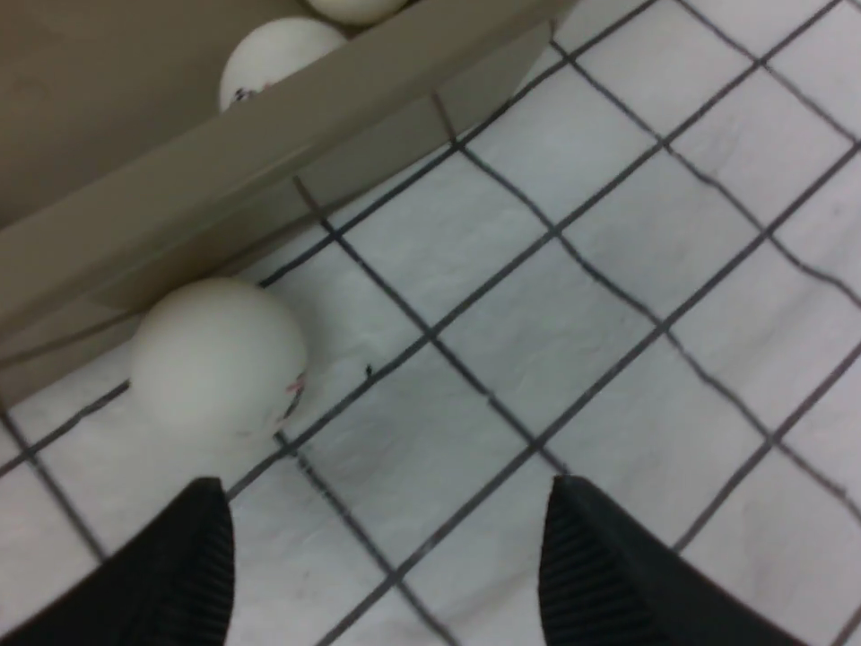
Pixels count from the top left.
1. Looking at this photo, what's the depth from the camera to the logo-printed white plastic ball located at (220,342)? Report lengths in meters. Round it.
About 0.17 m.
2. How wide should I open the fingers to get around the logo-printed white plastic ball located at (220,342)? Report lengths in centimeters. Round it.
About 4 cm.
